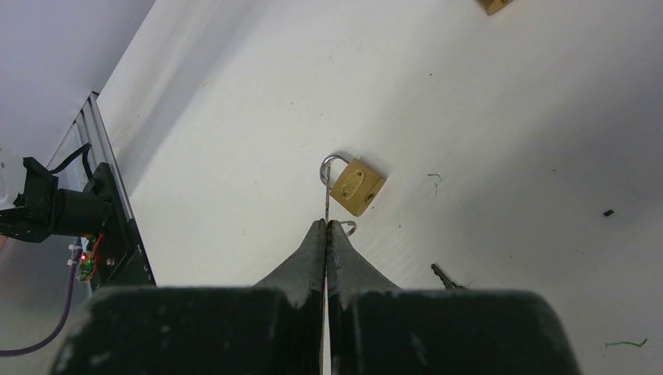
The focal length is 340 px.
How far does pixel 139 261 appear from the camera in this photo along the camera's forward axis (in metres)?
0.426

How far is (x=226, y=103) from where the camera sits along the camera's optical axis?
402 millimetres

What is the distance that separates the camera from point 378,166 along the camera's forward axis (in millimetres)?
269

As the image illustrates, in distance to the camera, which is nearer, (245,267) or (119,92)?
(245,267)

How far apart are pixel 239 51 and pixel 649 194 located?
1.320ft

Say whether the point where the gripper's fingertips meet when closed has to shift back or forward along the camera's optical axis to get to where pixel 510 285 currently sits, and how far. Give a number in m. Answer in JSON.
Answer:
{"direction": "forward", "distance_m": 0.052}

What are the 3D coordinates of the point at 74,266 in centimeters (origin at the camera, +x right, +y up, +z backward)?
(-39.3, -12.0, -51.6)

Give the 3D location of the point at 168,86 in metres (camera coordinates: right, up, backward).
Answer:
(-0.236, 0.150, -0.492)

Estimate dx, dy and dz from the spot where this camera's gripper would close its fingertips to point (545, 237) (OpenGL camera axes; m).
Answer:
(0.128, -0.012, -0.048)

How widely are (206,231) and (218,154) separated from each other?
8.9cm

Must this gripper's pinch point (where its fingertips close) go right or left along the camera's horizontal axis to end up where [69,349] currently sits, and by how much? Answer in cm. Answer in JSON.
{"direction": "left", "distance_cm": 2.2}

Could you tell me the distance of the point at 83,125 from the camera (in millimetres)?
639

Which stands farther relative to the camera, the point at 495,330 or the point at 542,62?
the point at 542,62

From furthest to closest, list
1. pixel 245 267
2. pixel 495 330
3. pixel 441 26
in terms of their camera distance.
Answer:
pixel 245 267 > pixel 441 26 > pixel 495 330

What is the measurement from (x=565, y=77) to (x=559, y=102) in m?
0.017

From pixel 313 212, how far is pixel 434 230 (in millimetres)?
106

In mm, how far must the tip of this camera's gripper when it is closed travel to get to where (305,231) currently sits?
148

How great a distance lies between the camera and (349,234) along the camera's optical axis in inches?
10.57

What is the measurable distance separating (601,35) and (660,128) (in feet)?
0.219

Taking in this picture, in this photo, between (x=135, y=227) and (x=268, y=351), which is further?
(x=135, y=227)

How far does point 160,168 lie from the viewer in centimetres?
45.1

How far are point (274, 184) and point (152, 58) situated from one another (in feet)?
1.242

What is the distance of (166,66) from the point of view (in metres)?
0.510

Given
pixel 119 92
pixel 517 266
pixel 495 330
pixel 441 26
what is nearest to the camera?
pixel 495 330

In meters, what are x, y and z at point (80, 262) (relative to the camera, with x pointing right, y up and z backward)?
(-0.362, -0.106, -0.485)

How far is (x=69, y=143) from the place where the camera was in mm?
659

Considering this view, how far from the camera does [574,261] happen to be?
187mm
